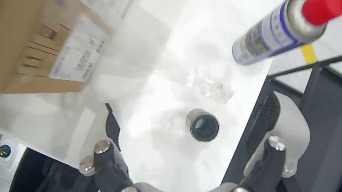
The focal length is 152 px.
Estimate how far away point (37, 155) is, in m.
0.551
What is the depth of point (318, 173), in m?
0.581
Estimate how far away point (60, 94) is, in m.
0.295
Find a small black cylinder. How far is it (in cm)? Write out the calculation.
Pixel: (203, 125)
Edges: (195, 139), (208, 112)
Span in the image = √((208 − 195)² + (139 − 112)²) = 30 px
Real span ≈ 4.9 cm
Depth = focal length × real span ÷ span in the image = 152 × 4.9 ÷ 30 = 24.8 cm
